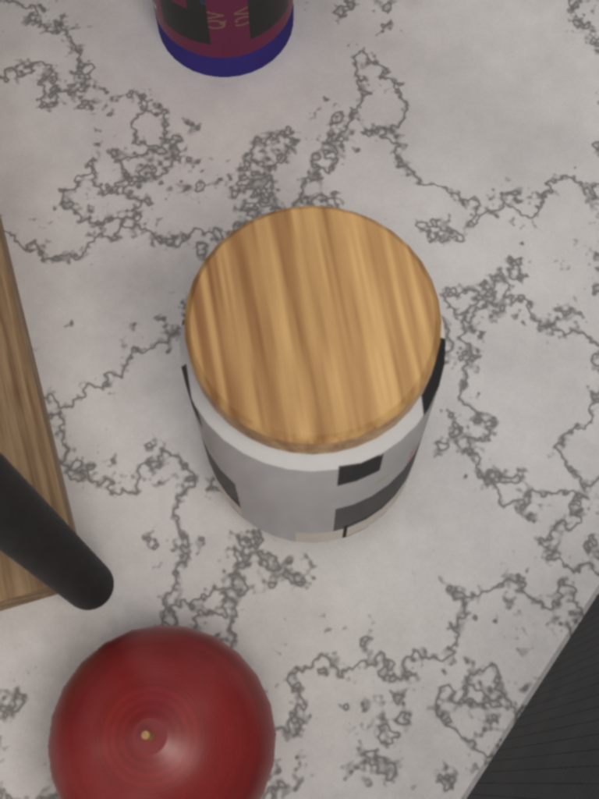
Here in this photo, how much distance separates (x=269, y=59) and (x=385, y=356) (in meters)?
0.24

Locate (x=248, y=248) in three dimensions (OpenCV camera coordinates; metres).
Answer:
(-0.016, -0.046, 0.347)

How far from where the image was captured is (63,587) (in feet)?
1.30

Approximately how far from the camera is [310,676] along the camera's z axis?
17.26 inches

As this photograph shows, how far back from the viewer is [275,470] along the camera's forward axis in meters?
0.35

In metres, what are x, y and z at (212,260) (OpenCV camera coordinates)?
(-0.026, -0.042, 0.346)

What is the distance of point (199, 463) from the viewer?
18.34 inches

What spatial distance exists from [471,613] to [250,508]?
0.323 ft

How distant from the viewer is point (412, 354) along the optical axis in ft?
1.10

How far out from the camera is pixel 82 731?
0.37 m

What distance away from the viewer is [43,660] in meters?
0.44

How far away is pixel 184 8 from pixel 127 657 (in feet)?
0.89

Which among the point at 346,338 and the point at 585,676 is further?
the point at 585,676

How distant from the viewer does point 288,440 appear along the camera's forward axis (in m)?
0.33

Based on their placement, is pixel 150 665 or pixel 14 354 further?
pixel 14 354

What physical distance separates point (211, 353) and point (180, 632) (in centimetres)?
11.0

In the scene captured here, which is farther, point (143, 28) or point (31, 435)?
point (143, 28)
